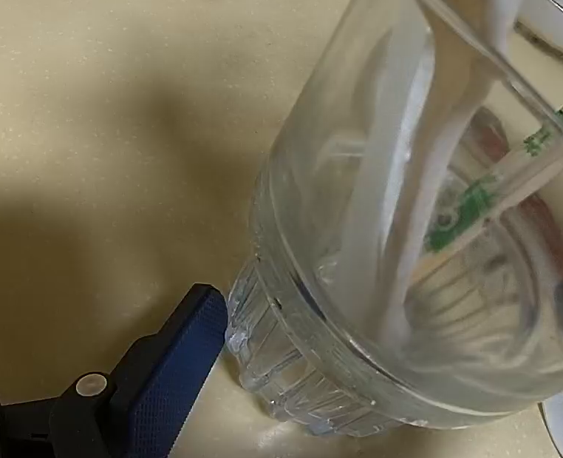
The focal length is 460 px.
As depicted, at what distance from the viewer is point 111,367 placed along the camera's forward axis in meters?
0.11

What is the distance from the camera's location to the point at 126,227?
136mm

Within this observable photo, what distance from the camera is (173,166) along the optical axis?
0.511 feet

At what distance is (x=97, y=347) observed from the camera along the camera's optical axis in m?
0.11

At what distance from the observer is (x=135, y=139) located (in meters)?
0.15

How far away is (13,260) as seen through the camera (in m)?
0.12

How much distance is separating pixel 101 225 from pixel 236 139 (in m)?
0.07

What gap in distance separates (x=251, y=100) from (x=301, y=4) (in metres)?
0.11

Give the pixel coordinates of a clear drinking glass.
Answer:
(474, 259)

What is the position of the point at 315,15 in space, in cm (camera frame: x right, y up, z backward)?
(1.7, 13.0, -25.6)

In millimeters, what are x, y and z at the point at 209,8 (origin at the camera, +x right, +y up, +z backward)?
(-42, 112, -216)

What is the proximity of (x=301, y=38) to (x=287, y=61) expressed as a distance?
0.093ft

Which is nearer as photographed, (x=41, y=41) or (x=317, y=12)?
(x=41, y=41)

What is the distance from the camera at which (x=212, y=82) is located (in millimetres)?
186

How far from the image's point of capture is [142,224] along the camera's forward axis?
0.458ft

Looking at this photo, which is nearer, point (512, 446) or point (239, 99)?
point (512, 446)

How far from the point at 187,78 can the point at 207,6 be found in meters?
0.06

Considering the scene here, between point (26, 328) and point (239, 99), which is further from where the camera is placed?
point (239, 99)
